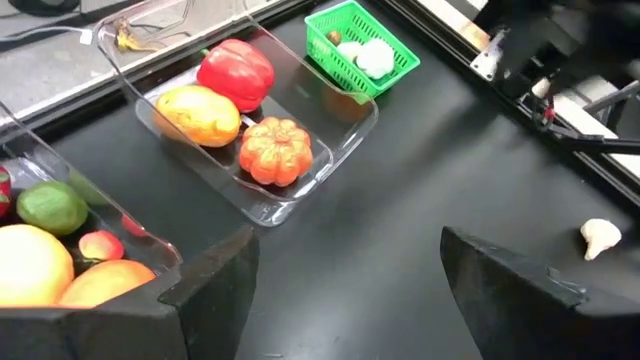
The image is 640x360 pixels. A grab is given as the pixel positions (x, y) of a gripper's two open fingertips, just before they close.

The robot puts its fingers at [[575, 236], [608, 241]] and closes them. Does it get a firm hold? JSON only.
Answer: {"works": true}

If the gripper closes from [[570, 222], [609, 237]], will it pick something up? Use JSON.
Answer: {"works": true}

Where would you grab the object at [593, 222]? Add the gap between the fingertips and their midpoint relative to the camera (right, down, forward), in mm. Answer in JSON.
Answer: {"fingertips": [[581, 215], [603, 265]], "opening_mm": 81, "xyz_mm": [417, 87, 495]}

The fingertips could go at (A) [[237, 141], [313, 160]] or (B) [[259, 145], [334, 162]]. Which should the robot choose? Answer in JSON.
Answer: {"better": "A", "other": "finger_hits_object"}

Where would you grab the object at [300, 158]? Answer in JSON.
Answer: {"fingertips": [[237, 143], [312, 168]]}

